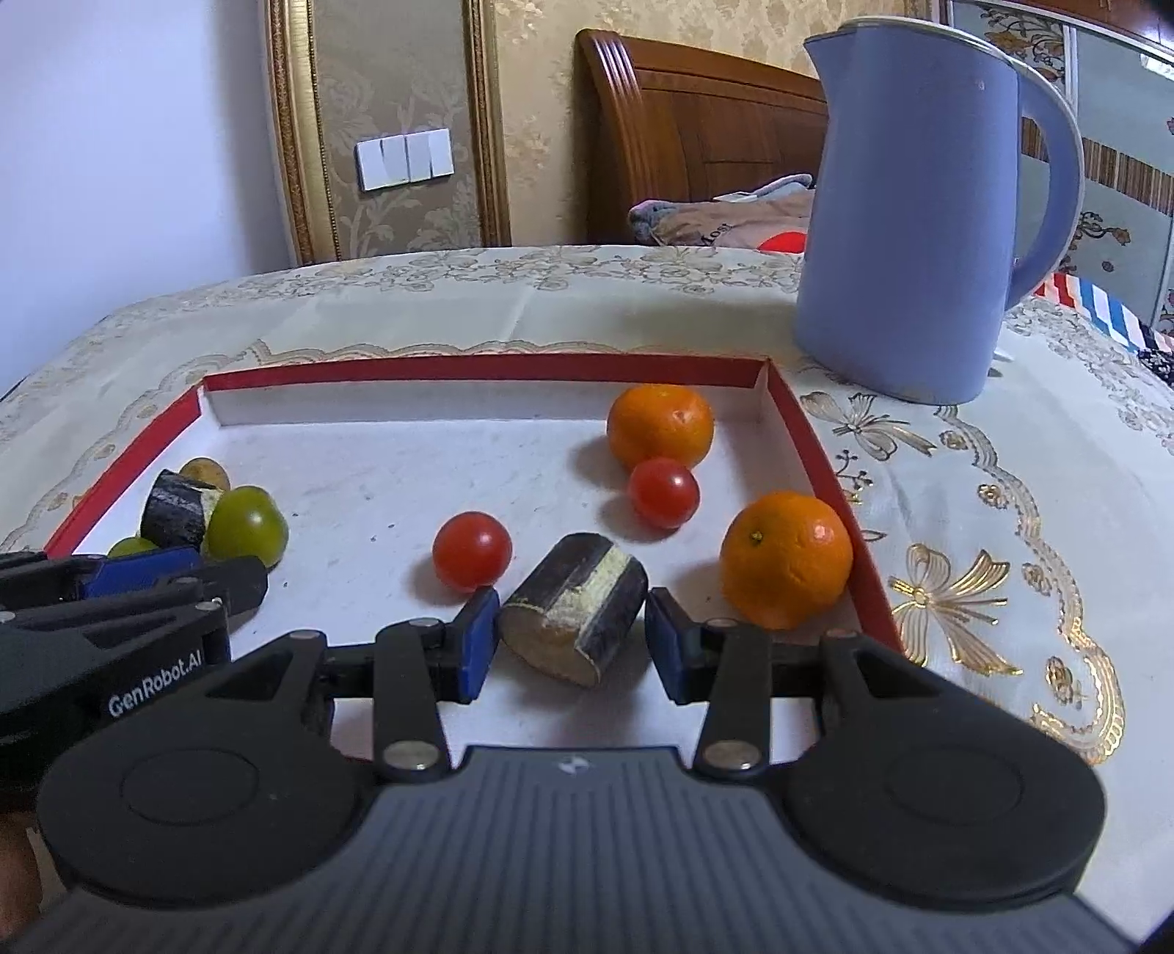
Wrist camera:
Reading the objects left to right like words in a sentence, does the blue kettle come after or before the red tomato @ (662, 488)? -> after
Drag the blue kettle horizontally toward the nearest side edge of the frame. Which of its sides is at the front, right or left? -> right
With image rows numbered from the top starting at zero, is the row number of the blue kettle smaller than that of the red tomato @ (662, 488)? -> yes
